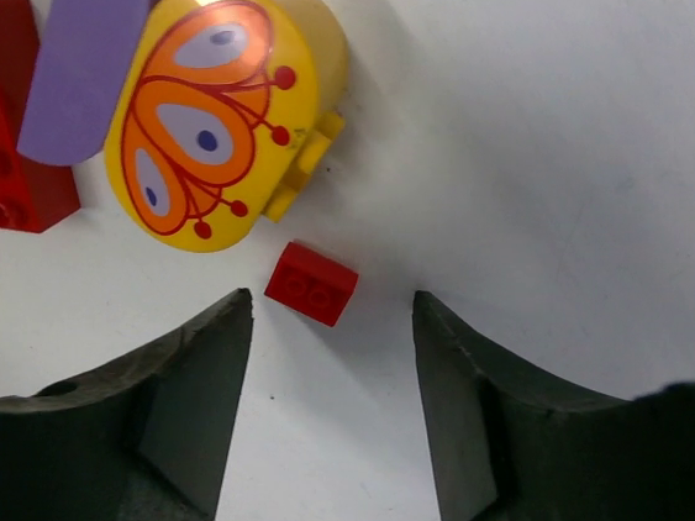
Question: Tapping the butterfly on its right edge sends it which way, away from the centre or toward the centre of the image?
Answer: away from the centre

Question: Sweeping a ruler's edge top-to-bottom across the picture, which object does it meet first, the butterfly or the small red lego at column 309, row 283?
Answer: the butterfly

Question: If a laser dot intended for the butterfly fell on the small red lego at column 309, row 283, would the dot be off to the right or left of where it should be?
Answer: right

